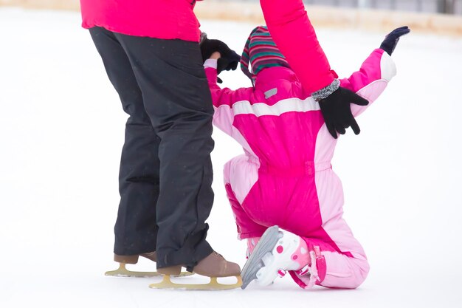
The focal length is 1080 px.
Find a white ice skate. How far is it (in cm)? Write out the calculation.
Location: (271, 257)
Edge pixels: (241, 286), (297, 235)
Size in the image = sqrt((297 - 241)^2 + (286 - 235)^2) = 76 px
Physical size ≈ 23.4 cm
Depth = focal length * physical size / size in the image = 1080 * 23.4 / 76 = 332.5 cm
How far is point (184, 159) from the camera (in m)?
3.231
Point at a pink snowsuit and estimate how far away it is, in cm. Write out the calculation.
Location: (294, 164)
Edge pixels: (271, 69), (320, 283)
Size in the image = sqrt((320 - 271)^2 + (283 - 69)^2) = 220 px
Physical size ≈ 71.8 cm
Depth = focal length * physical size / size in the image = 1080 * 71.8 / 220 = 352.5 cm
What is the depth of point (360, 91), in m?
3.465
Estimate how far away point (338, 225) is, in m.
3.494
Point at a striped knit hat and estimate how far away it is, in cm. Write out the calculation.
Location: (260, 53)
Edge pixels: (252, 82), (266, 27)
Size in the image = sqrt((266 - 252)^2 + (82 - 27)^2) = 57 px
Physical size ≈ 19.2 cm
Depth = focal length * physical size / size in the image = 1080 * 19.2 / 57 = 363.8 cm
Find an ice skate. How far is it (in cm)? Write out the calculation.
Location: (204, 269)
Edge pixels: (149, 285), (240, 269)
Size in the image = sqrt((240 - 149)^2 + (285 - 269)^2) = 92 px
Physical size ≈ 28.1 cm
Depth = focal length * physical size / size in the image = 1080 * 28.1 / 92 = 329.9 cm
